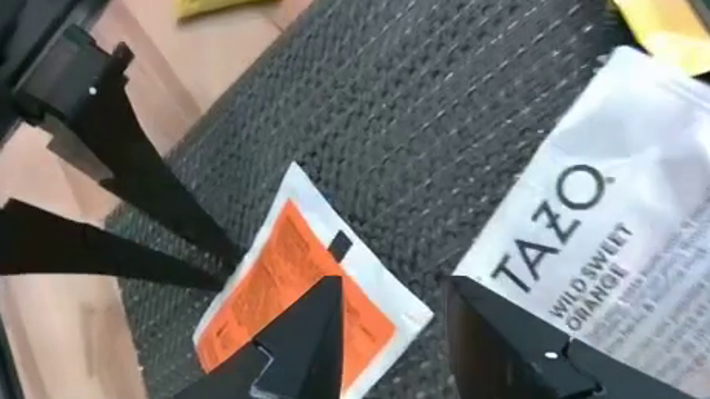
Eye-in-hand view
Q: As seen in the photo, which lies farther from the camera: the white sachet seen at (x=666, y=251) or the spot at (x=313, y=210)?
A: spot at (x=313, y=210)
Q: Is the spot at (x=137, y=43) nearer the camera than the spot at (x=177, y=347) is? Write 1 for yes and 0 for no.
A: 0
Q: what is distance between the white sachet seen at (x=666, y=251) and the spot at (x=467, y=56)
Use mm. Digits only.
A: 70
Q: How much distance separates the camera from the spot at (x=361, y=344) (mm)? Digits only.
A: 144
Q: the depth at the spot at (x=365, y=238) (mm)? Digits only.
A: 149
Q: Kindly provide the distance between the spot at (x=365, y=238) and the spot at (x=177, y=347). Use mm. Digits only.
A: 95
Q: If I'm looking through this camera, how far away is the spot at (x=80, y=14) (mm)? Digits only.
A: 147
